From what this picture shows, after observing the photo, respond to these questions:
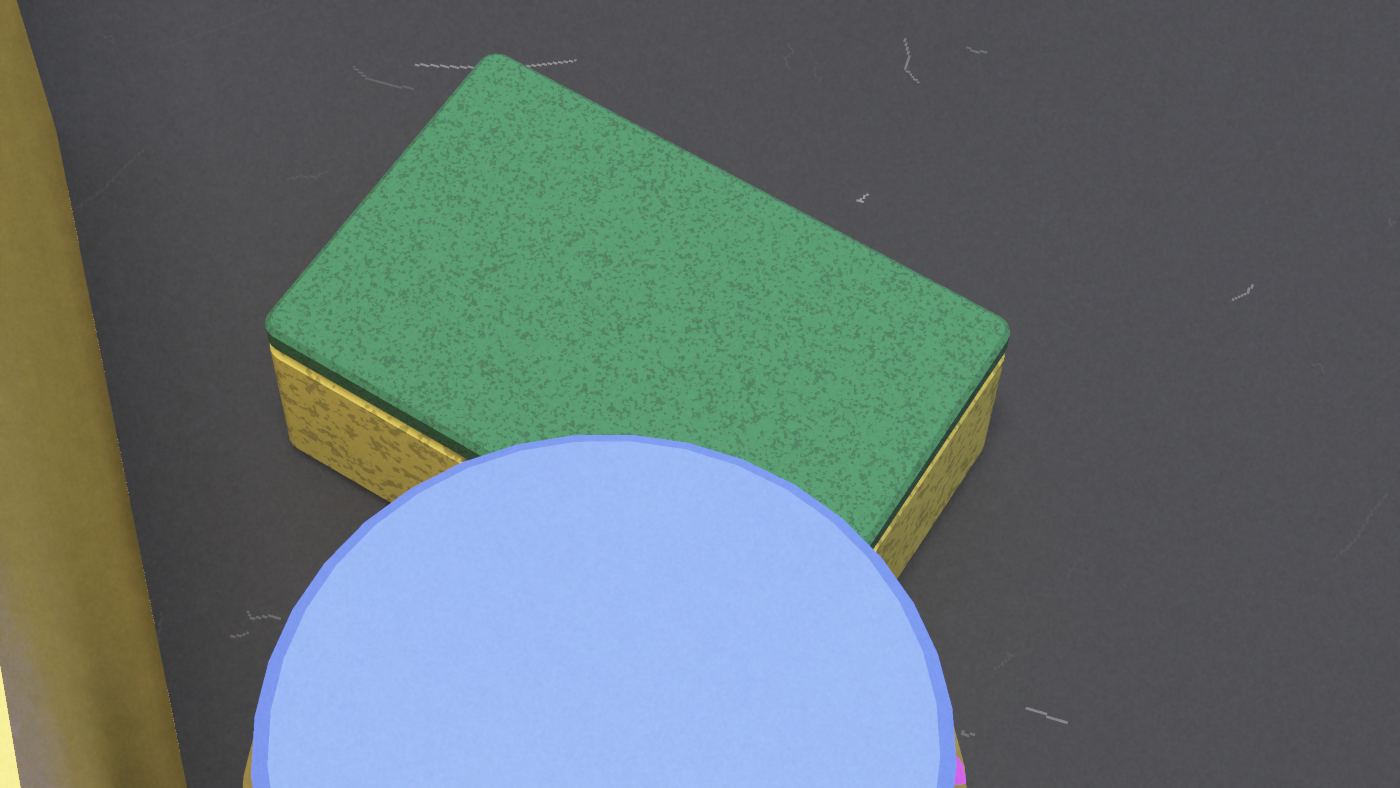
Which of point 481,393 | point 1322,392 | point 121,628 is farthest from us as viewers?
point 1322,392

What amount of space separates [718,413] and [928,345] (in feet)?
0.122

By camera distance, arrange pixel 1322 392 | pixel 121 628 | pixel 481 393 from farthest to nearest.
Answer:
1. pixel 1322 392
2. pixel 481 393
3. pixel 121 628

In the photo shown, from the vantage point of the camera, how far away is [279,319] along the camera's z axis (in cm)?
45.4

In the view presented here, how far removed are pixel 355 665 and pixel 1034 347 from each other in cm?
22.3

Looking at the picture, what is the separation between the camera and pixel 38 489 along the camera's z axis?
0.993 feet

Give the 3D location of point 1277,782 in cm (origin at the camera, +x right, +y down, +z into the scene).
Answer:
(9.7, 6.5, 46.1)

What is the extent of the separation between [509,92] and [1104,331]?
0.386 ft

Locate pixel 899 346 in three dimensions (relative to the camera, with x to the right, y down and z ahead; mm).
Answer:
(33, -8, 455)

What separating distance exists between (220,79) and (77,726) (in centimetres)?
26.4

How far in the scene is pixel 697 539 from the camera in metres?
0.316

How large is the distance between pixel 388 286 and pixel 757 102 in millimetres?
102

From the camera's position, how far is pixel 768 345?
0.454m

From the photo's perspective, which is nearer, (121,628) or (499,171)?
(121,628)

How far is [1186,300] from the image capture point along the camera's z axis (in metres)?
0.509

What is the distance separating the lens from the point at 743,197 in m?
0.469

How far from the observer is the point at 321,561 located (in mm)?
478

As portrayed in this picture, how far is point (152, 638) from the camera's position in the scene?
17.92 inches

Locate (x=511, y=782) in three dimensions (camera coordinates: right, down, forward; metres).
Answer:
(-0.021, 0.042, 0.300)

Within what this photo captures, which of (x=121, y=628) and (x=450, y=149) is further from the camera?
(x=450, y=149)

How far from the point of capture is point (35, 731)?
9.56 inches

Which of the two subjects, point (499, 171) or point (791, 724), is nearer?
point (791, 724)

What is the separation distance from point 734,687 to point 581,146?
185 mm
